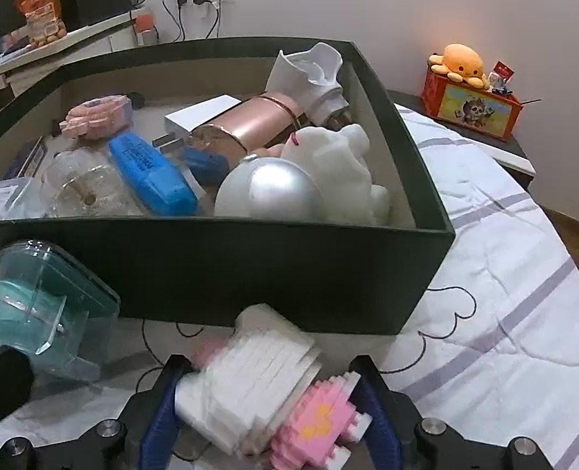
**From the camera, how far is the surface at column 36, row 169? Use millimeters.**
205 mm

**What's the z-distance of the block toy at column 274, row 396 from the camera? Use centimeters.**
8.3 cm

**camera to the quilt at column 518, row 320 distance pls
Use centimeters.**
12.8 cm

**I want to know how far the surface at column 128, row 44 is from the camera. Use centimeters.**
103.6 cm

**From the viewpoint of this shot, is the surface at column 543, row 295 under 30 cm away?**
yes

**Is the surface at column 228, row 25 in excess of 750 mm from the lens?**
yes

